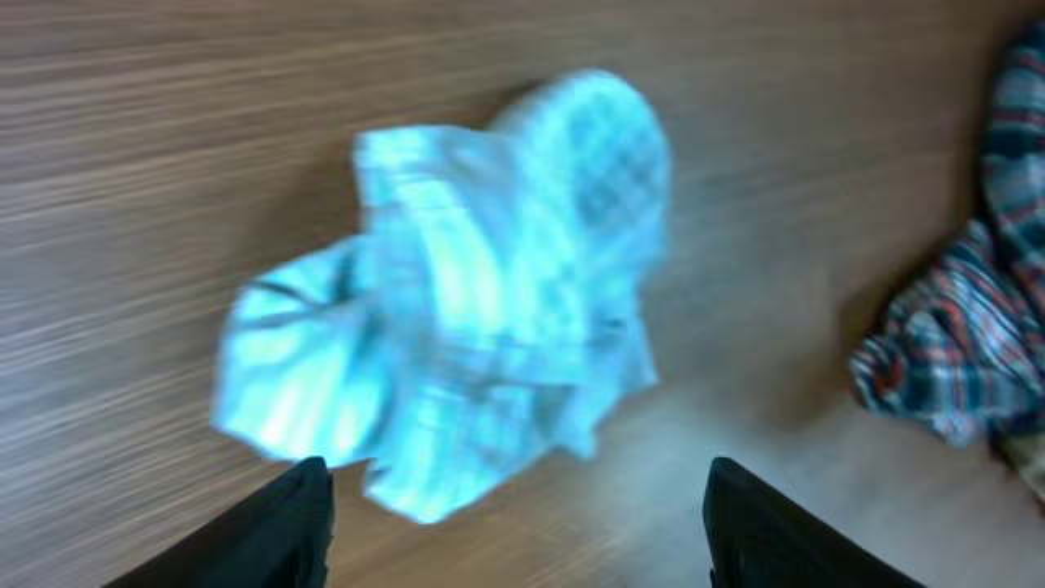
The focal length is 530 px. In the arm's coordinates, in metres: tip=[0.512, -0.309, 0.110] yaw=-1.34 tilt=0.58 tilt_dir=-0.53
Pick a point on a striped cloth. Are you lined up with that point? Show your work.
Striped cloth: at (436, 351)
Spot straight below the gripper: (419, 391)
Error right in the picture ≈ 0.004 m
Error up in the picture ≈ 0.013 m
Picture right, in the arm's axes = (cos(yaw), sin(yaw)) = (cos(-1.34), sin(-1.34)) = (0.229, -0.973)
Picture up, in the arm's axes = (-sin(yaw), cos(yaw)) = (0.973, 0.229)
Move = error right × picture right + error up × picture up = 0.004 × (0.229, -0.973) + 0.013 × (0.973, 0.229) = (0.014, -0.001) m
Goal = tip + move = (0.512, -0.309) + (0.014, -0.001) = (0.526, -0.310) m
Length of the move = √(0.014² + (-0.001)²) = 0.014 m
Lined up (within 0.02 m)? 0.014 < 0.02, so yes
